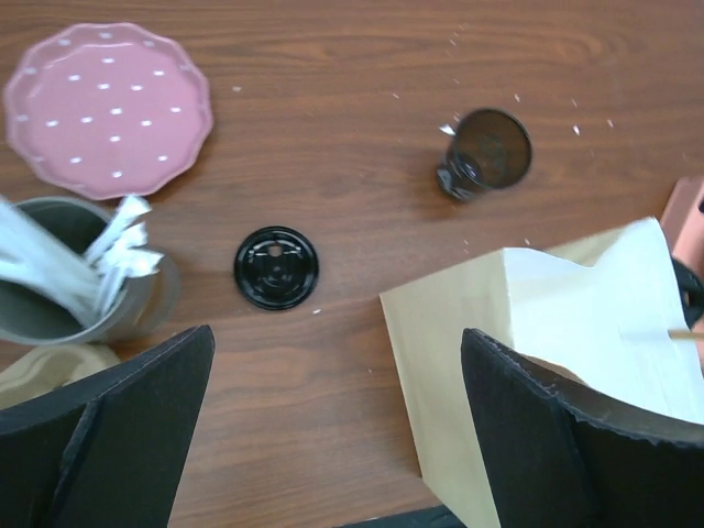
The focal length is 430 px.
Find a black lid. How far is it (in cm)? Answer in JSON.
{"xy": [275, 259], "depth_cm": 46.6}
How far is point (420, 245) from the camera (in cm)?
50.9
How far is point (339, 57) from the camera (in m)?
0.526
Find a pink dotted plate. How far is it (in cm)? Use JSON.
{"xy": [108, 112], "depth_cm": 45.5}
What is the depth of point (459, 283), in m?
0.279
